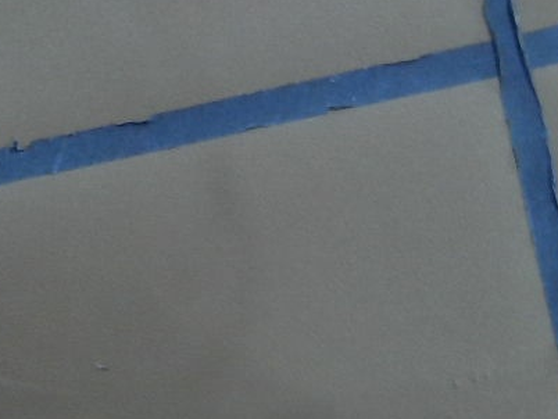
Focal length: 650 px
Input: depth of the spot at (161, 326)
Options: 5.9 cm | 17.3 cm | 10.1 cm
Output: 17.3 cm
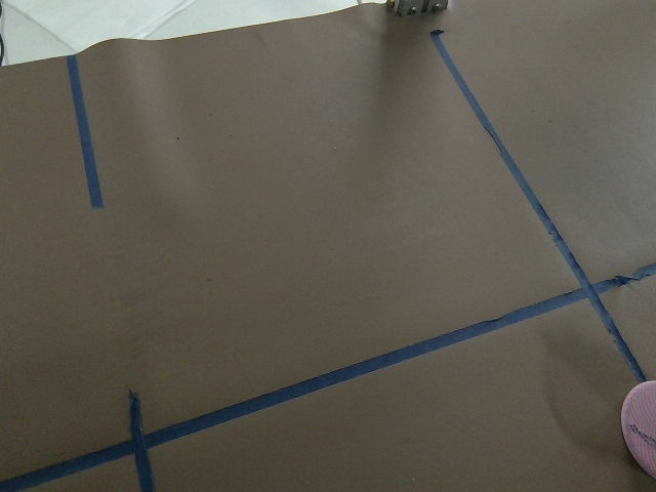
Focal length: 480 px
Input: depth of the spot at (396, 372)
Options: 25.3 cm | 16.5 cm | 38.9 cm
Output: 38.9 cm
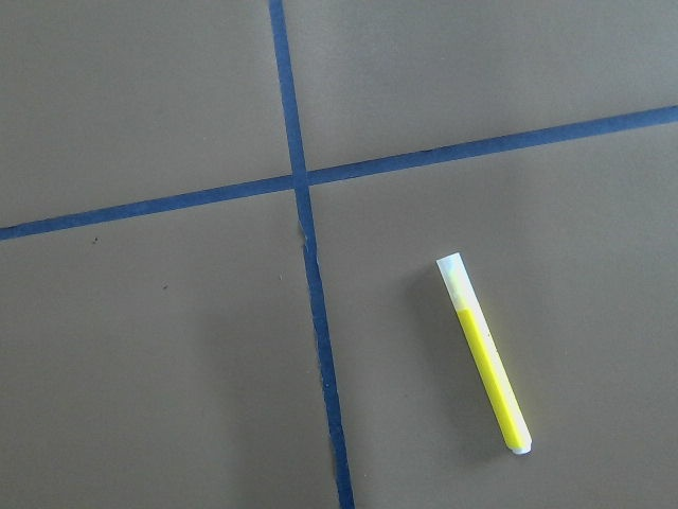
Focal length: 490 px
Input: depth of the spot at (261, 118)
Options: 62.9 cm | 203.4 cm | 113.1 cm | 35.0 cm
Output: 35.0 cm
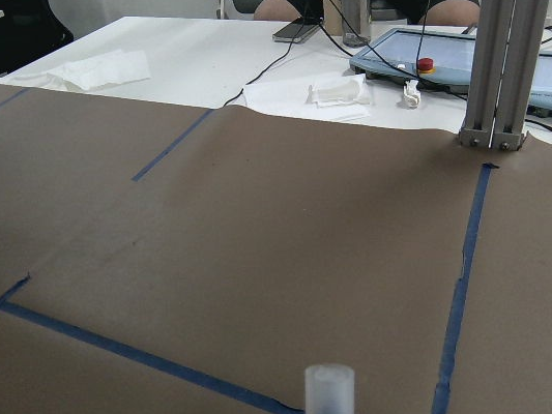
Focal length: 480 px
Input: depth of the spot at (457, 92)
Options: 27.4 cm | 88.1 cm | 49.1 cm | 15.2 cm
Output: 88.1 cm
